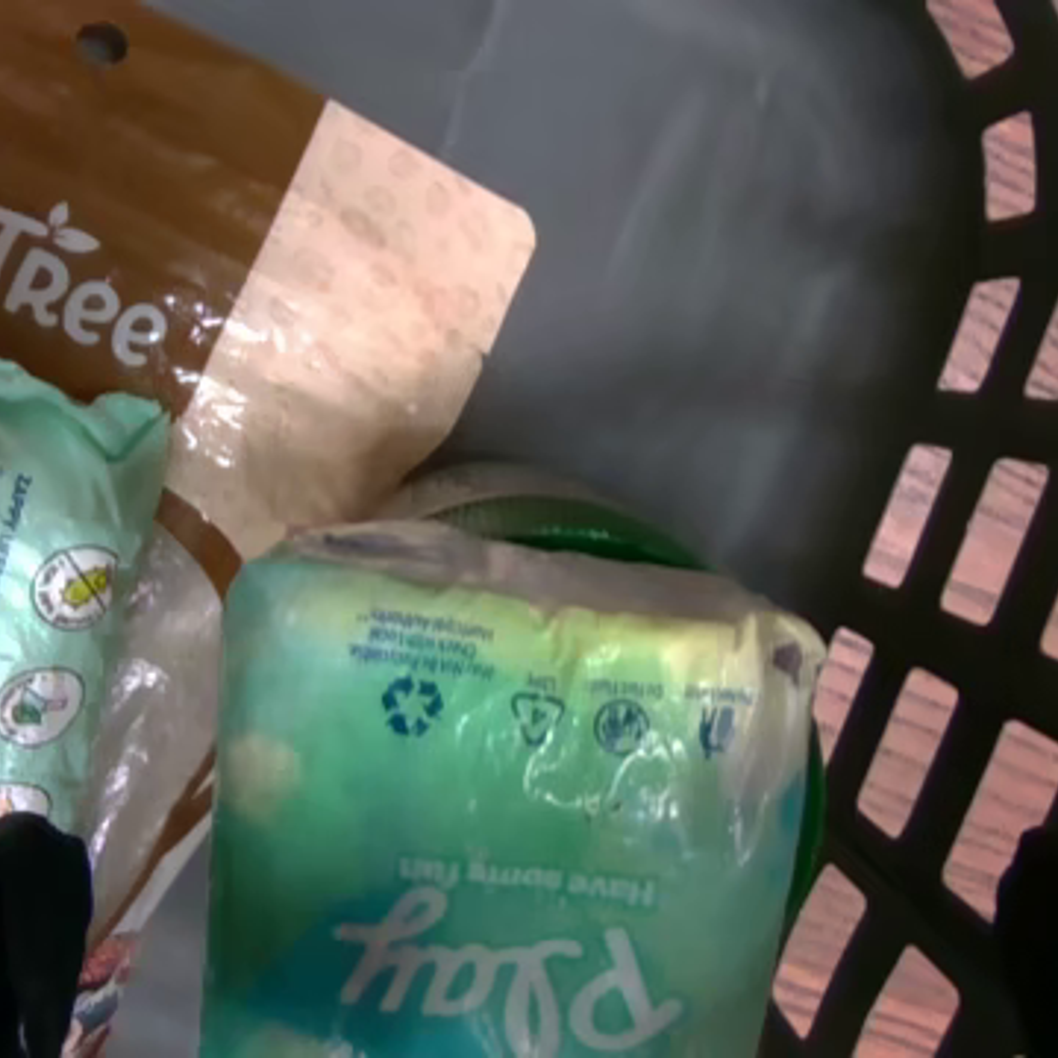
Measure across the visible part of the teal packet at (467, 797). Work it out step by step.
Real size ≈ 4.9 cm
Opposite edges: (218, 785), (799, 815)
Size in pixels = √((799 − 218)² + (815 − 785)²) = 582 px
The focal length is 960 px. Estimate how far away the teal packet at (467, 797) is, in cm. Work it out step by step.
Depth = focal length × real size ÷ size in pixels = 960 × 4.9 ÷ 582 = 8.1 cm
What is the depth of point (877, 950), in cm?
14.5
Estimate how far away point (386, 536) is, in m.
0.089
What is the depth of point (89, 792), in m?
0.161
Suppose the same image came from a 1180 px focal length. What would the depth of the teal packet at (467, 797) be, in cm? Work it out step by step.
Depth = focal length × real size ÷ size in pixels = 1180 × 4.9 ÷ 582 = 9.9 cm
